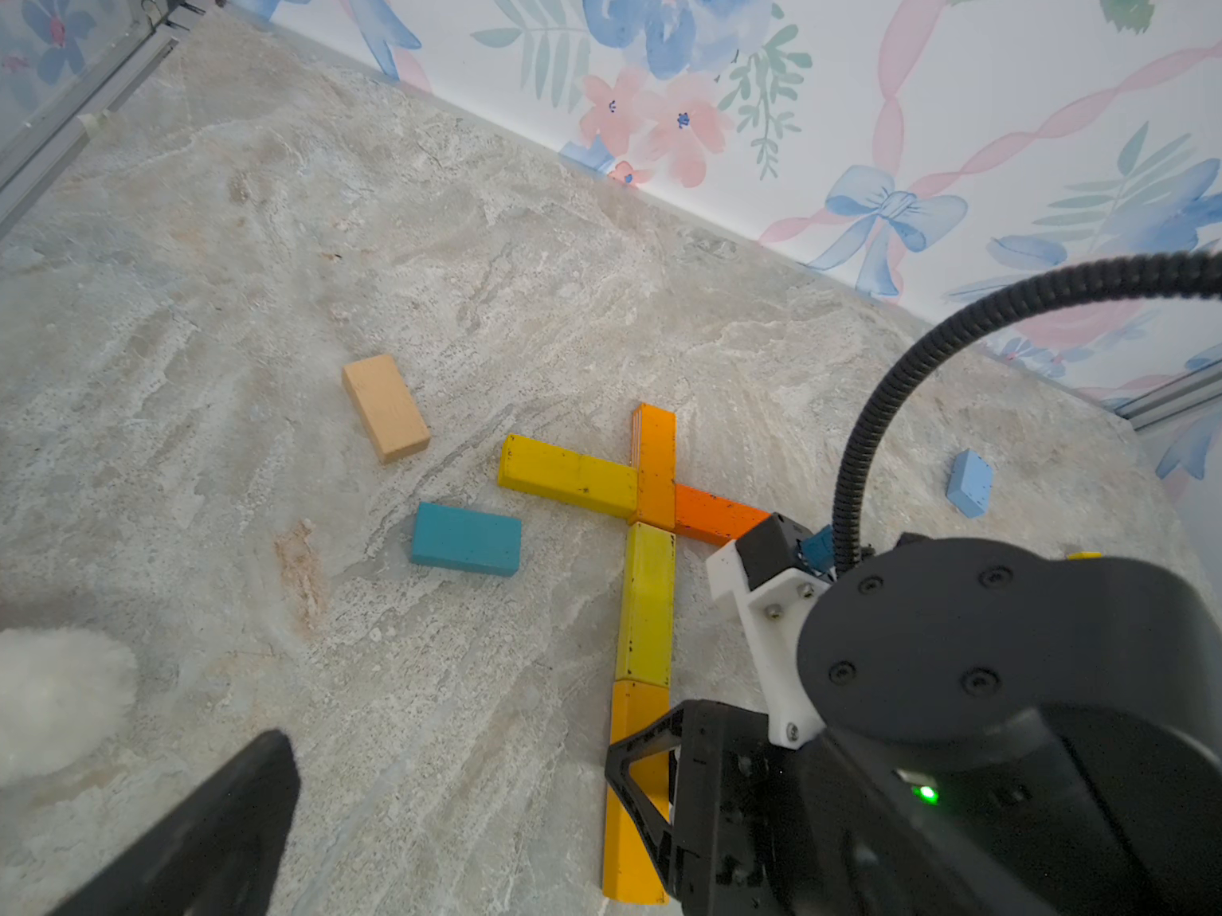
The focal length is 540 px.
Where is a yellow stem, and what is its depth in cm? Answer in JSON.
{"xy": [650, 604], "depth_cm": 31.6}
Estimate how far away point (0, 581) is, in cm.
22.8
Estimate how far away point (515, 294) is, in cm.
40.2
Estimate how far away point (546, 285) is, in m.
0.419
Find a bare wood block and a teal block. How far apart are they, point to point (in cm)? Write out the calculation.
Bare wood block: at (385, 406), depth: about 31.0 cm
Teal block: at (464, 541), depth: about 29.2 cm
Difference across the image: about 8.5 cm
Depth difference = 31.0 - 29.2 = 1.8 cm
Total distance = sqrt(difference across the image^2 + depth difference^2) = sqrt(8.5^2 + 1.8^2) = 8.7 cm
